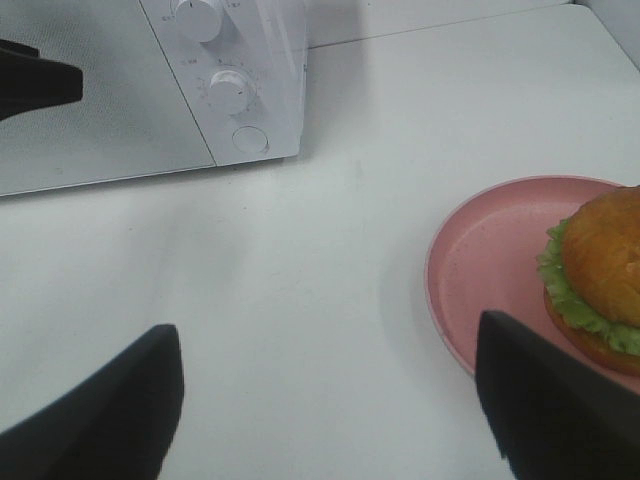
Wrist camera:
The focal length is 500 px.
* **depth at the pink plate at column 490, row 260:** 0.41 m
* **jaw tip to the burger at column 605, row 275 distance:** 0.24 m
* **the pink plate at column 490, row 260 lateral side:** right
